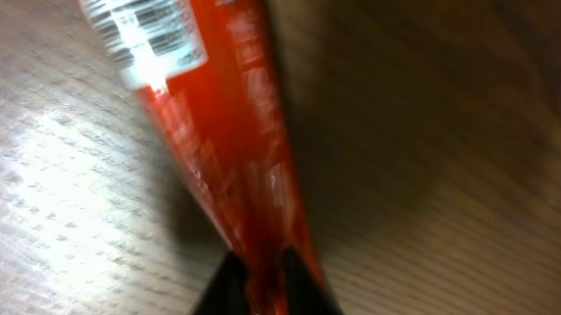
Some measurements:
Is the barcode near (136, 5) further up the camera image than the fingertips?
yes
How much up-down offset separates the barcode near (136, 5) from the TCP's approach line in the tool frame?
7.1 cm up
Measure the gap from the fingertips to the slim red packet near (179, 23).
6.9 cm
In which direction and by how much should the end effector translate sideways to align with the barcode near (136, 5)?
2.4 cm left
